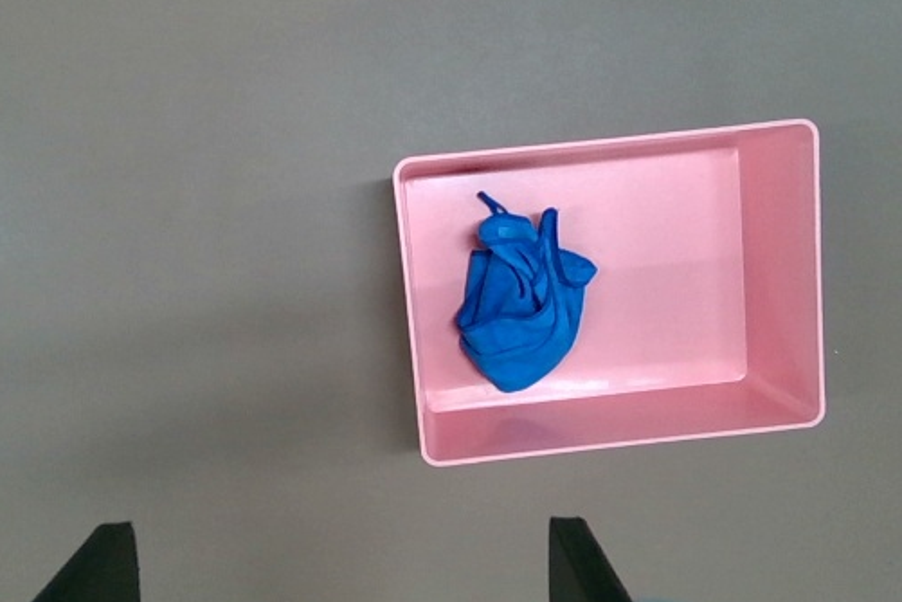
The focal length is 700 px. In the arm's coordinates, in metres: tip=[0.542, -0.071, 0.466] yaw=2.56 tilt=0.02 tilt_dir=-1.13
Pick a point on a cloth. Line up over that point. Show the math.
Cloth: at (519, 316)
Where the gripper would land: (379, 289)
Error right in the picture ≈ 0.119 m
Error up in the picture ≈ -0.020 m
Picture right, in the arm's axes = (cos(yaw), sin(yaw)) = (cos(2.56), sin(2.56)) = (-0.836, 0.549)
Picture up, in the arm's axes = (-sin(yaw), cos(yaw)) = (-0.549, -0.836)
Move = error right × picture right + error up × picture up = 0.119 × (-0.836, 0.549) + (-0.020) × (-0.549, -0.836) = (-0.089, 0.082) m
Goal = tip + move = (0.542, -0.071) + (-0.089, 0.082) = (0.453, 0.011) m
Length of the move = √((-0.089)² + 0.082²) = 0.121 m
Lined up to begin with (within 0.02 m)? 0.121 ≥ 0.02, so no
